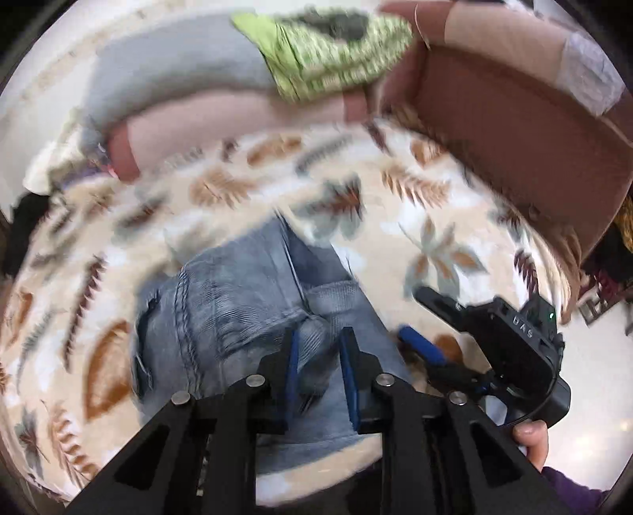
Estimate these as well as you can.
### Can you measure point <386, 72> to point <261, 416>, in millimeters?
864 millimeters

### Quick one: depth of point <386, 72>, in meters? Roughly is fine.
0.55 meters

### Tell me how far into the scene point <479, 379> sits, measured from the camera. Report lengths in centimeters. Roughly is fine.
18 centimeters

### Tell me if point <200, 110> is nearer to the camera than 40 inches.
yes

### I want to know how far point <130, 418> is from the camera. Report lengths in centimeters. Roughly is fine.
18 centimeters

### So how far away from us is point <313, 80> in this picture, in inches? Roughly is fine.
18 inches

